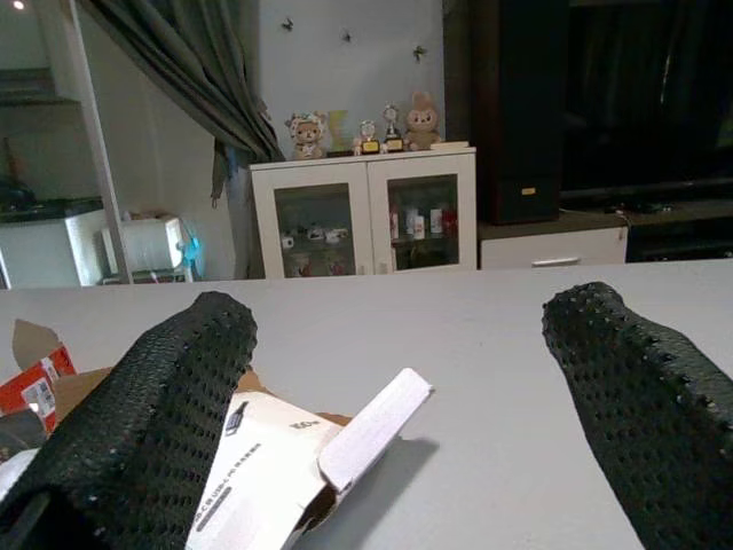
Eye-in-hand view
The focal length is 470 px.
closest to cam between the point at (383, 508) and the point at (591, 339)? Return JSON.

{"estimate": "point at (591, 339)"}

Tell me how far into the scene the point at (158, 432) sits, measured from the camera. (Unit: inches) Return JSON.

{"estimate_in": 2.5}

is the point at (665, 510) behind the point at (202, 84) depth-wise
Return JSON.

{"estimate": false}

